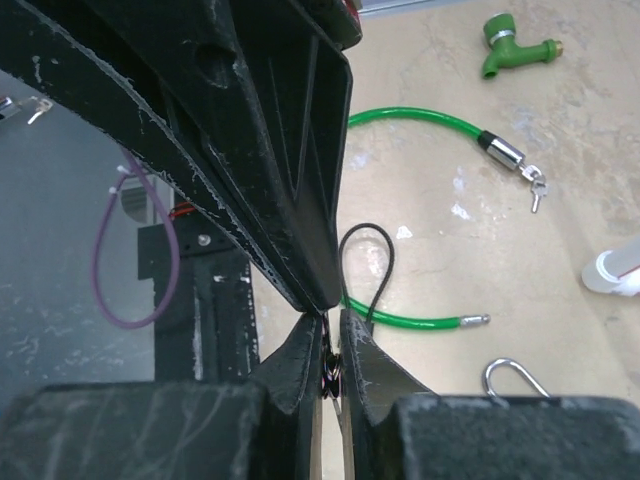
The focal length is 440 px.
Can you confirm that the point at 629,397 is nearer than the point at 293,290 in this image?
No

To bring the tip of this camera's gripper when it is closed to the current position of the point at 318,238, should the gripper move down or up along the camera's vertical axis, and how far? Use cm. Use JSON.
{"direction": "up", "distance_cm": 2.9}

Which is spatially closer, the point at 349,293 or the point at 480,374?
the point at 480,374

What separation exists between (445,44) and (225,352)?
0.49 m

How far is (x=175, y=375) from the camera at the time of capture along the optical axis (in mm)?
456

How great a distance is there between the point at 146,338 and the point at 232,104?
43.7 centimetres

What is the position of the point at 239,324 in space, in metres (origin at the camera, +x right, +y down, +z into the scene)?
(-0.086, 0.091, 0.473)

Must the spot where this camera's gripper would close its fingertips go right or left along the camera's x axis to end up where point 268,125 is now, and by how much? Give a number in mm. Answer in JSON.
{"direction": "left", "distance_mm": 18}

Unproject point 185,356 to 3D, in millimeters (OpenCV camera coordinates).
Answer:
(-141, 123, 462)

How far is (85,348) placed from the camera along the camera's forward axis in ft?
1.57

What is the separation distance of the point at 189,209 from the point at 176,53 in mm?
451

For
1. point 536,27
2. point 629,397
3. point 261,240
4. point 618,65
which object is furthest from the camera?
point 536,27

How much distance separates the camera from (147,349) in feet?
1.54

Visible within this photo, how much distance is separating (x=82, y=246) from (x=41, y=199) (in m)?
0.10

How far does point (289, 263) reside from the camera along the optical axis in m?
0.12

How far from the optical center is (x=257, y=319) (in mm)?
475

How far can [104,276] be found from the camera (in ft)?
1.67

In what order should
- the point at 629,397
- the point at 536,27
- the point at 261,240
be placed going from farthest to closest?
the point at 536,27 > the point at 629,397 > the point at 261,240

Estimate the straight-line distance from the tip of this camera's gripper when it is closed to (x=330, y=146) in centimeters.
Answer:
5.9

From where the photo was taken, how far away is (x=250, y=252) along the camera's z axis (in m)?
0.12

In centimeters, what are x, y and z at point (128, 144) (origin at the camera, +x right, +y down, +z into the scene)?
(-4.5, -2.3, 10.4)

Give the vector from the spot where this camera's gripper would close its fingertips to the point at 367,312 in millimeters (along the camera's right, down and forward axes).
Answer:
(45, 47, 303)

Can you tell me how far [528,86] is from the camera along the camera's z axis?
550 millimetres

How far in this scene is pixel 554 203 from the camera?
486mm

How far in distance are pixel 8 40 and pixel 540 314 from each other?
1.558 ft

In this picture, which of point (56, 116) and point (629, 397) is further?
point (56, 116)
